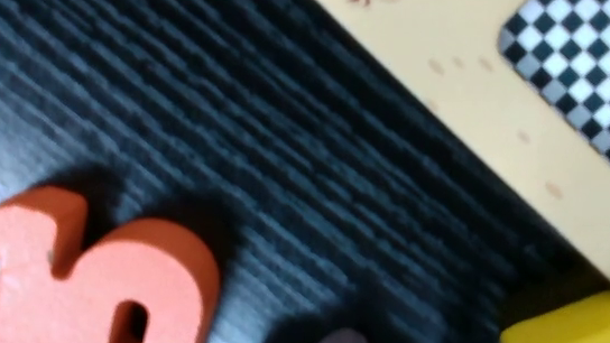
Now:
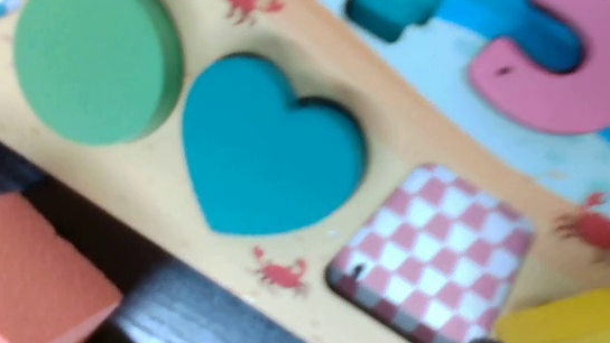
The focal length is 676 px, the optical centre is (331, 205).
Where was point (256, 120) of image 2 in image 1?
out of view
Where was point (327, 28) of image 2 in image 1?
out of view
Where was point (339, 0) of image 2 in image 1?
out of view
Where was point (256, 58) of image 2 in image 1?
out of view
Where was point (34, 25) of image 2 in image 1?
out of view
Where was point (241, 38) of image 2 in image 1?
out of view
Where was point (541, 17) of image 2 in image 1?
out of view
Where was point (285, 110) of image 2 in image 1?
out of view
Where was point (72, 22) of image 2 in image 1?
out of view
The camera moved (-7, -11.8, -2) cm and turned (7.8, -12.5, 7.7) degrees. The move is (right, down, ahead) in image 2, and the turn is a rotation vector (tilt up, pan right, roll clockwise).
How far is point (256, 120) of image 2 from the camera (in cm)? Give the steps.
Match in image 1: out of view, so can't triangulate
Depth by eye ~ 10.0 cm
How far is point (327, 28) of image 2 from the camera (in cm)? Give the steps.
Match in image 1: out of view, so can't triangulate
Depth by eye ~ 10.0 cm
